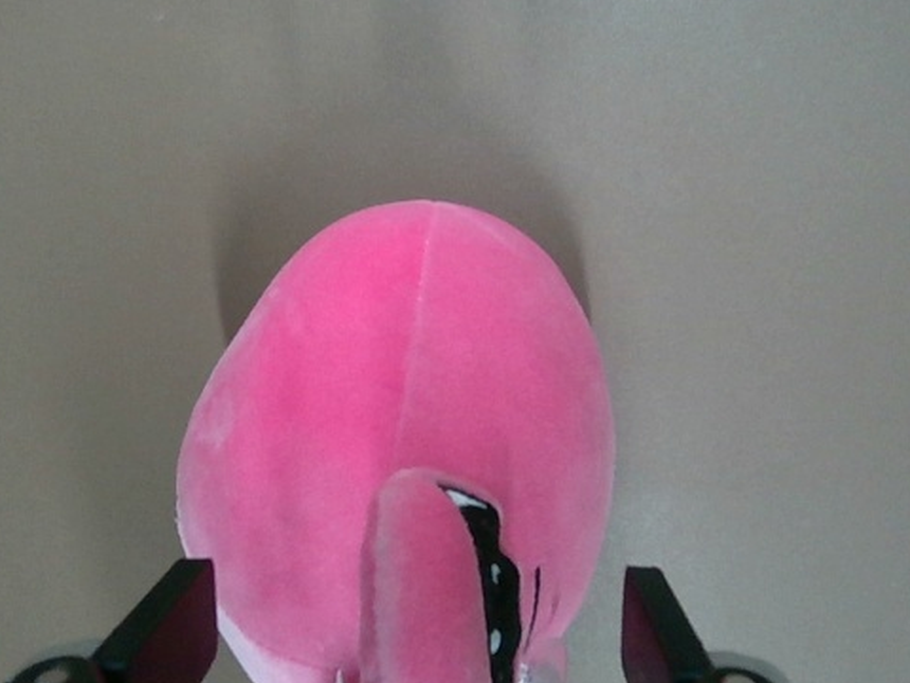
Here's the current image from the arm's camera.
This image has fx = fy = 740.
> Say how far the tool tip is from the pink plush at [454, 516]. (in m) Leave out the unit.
0.030
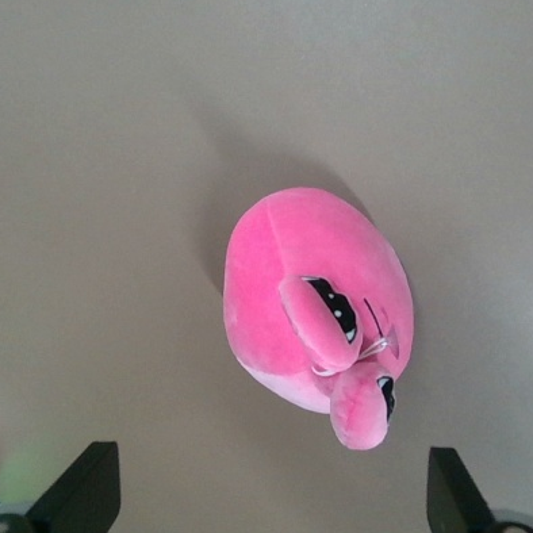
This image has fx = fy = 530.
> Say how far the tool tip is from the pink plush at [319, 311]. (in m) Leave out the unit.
0.151
